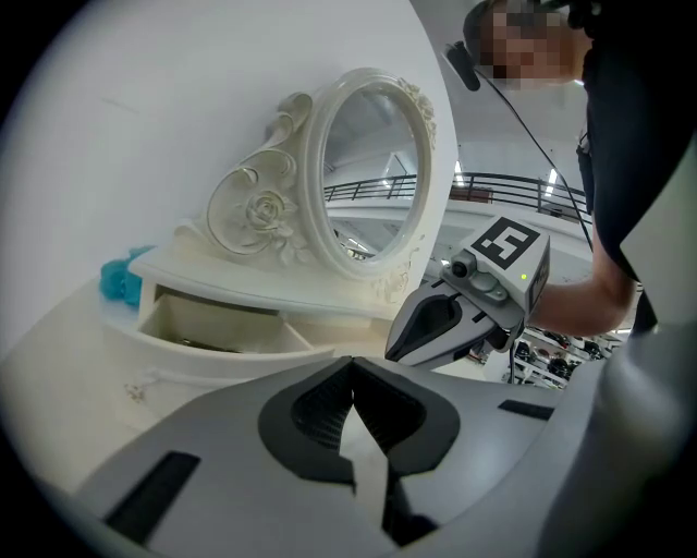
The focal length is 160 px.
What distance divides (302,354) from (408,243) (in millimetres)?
558

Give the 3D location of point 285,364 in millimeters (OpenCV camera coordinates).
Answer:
(-45, 62, 105)

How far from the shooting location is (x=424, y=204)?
0.583 m

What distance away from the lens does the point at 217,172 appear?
0.198m

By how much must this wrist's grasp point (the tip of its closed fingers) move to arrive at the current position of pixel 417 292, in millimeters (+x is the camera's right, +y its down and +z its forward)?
(72, -35, 77)

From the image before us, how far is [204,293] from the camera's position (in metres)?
0.115

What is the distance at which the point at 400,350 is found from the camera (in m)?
0.146

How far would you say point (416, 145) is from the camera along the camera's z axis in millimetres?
522

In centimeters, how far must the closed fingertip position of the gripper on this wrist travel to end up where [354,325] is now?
40.3

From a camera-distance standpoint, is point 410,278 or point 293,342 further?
point 410,278

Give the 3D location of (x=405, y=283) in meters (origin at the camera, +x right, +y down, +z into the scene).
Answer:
(0.226, 0.026, 0.648)

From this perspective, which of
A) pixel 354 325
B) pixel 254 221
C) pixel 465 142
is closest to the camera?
pixel 254 221

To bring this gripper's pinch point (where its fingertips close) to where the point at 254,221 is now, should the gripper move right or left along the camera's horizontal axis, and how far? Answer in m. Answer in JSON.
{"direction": "left", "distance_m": 0.156}

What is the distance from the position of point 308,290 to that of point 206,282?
240 millimetres

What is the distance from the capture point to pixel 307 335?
32.5 centimetres

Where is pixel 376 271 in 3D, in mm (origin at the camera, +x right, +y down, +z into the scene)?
(80, -17, 492)

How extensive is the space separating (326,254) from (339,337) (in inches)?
7.81

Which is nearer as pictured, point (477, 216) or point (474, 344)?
point (474, 344)

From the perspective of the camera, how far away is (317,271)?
357 mm

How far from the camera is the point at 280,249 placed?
0.935 feet

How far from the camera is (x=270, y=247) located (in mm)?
271

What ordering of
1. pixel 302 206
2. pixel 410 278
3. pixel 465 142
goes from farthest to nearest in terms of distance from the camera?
pixel 465 142
pixel 410 278
pixel 302 206

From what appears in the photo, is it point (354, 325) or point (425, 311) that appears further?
point (354, 325)

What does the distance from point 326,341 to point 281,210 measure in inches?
10.56

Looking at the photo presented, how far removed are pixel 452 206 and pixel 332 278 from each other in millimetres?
3079

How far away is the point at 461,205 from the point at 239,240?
3232mm

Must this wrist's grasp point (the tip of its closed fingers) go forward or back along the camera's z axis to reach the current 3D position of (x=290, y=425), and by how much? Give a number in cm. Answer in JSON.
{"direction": "back", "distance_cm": 7.2}
